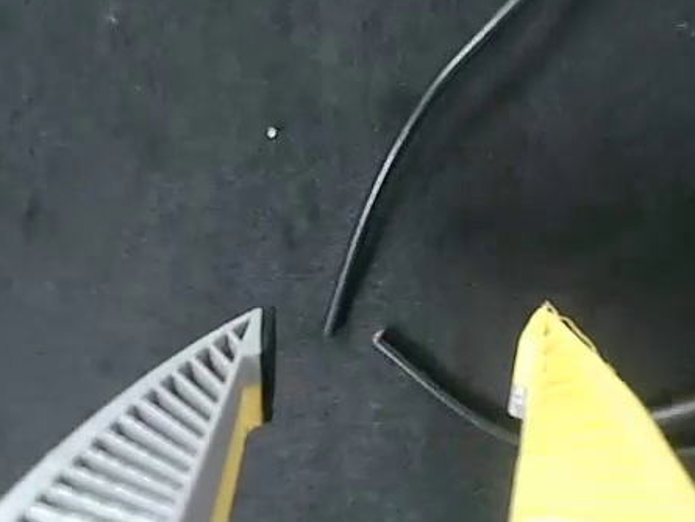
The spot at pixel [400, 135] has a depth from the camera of 158 mm.
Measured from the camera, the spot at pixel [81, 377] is 190 mm away.
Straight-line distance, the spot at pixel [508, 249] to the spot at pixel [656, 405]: 44 mm.
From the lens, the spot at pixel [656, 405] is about 154 mm away.
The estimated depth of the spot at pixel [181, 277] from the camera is 178 mm.
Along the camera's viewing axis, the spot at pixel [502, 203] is 156 mm out.
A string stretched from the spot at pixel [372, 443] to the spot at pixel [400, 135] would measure 72 mm.
